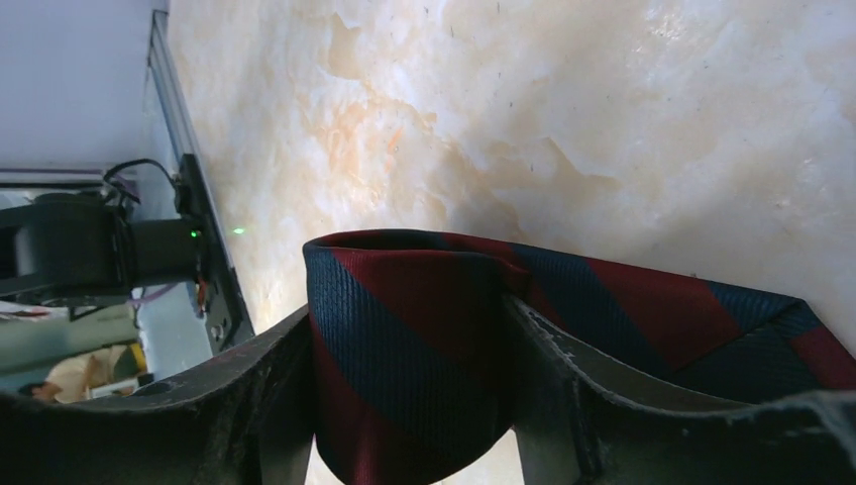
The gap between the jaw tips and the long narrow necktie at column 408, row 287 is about 0.041 m.
